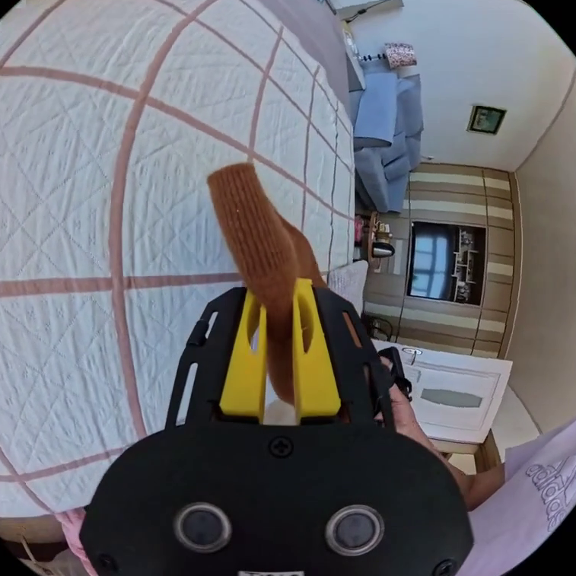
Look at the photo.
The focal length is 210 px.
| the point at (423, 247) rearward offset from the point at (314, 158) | 275.0 cm |
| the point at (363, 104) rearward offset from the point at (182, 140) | 110.3 cm |
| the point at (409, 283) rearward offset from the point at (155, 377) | 316.7 cm |
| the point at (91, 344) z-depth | 14.7 cm |
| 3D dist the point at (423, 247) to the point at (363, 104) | 270.2 cm |
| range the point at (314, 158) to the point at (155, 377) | 58.1 cm |
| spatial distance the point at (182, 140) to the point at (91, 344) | 25.1 cm |
